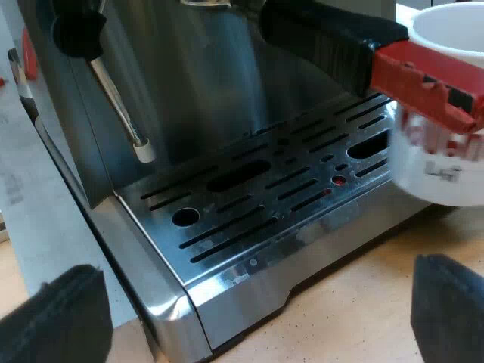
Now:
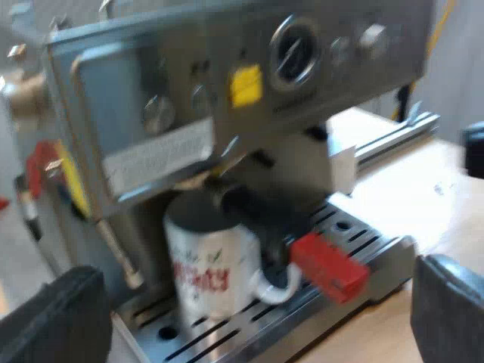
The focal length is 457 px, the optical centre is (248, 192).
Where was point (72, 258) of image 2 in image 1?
[61, 115]
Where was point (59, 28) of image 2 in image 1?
out of view
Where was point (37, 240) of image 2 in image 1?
[32, 121]
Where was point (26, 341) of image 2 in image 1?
on the gripper
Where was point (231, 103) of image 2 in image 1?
out of view
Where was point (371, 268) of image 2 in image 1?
hidden
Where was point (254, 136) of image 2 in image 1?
out of view
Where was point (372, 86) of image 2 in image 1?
out of view
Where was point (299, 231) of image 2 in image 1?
[385, 34]
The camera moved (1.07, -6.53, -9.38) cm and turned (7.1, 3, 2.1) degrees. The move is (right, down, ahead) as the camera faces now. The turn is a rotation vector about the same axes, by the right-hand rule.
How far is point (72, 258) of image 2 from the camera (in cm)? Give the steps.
Same point in image 1: (61, 115)
Lens distortion: small
With the camera's turn undone = (61, 115) rotated by (-7.1, -3, -2.1) degrees = (33, 179)
Shift in y = 179 − 258 = -79 px
Pixels from centre = 179 − 192 = -13 px
Depth = (focal length × move down − pixels from centre × move ahead) / shift = (457 × (-6.53) − (-13) × (-9.38)) / (-79) = (-2984.21 − 121.94) / (-79) = -3106.15 / (-79) = 39.3 cm
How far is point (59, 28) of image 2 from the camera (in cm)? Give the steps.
Same point in image 1: out of view, so can't triangulate
Estimated depth ≈ 22.0 cm
